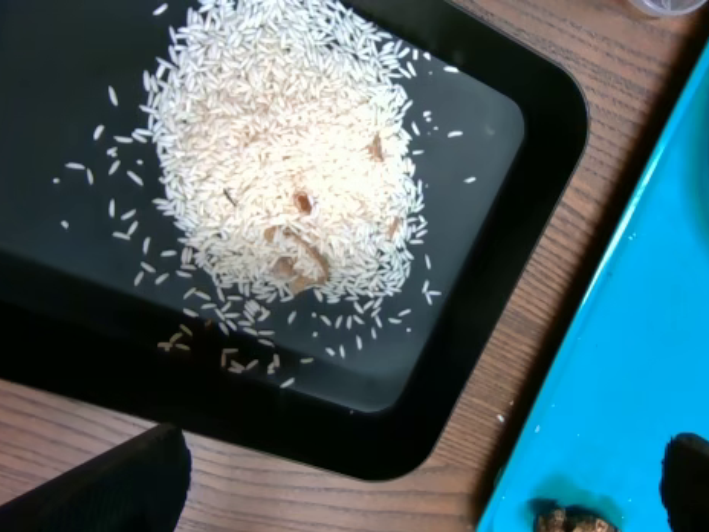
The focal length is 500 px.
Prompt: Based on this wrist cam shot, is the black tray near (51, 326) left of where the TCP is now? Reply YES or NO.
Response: YES.

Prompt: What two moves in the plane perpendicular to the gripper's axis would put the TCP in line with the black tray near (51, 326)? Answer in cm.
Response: 15.8cm left, then 3.8cm down.

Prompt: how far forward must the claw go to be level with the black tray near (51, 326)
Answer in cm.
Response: 10.5cm.

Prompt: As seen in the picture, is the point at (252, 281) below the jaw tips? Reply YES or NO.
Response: NO.

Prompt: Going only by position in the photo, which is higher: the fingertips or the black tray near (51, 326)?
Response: The black tray near (51, 326).

